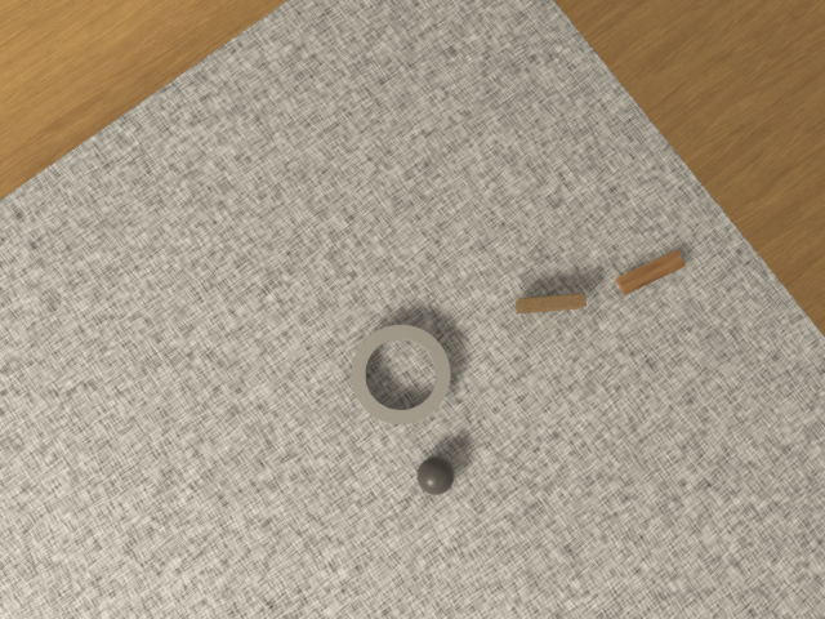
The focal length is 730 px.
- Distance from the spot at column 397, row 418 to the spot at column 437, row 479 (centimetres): 7.5 cm
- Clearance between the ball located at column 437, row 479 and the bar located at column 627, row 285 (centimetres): 26.9 cm
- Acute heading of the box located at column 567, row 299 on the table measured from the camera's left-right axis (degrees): 5°
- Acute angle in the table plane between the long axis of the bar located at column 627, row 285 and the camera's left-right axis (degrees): 25°
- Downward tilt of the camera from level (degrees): 84°
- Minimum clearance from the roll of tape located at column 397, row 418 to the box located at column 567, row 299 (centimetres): 9.2 cm
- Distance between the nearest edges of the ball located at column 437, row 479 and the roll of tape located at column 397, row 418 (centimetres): 4.0 cm
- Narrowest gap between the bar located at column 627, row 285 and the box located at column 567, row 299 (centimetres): 4.7 cm
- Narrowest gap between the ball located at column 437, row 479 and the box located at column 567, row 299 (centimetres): 17.6 cm
